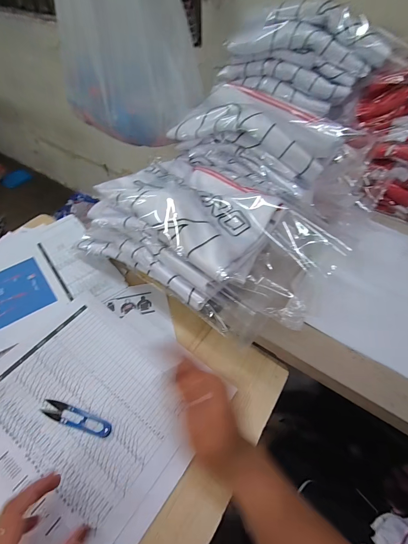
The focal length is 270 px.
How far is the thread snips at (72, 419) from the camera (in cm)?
37.3
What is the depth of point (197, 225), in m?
0.386
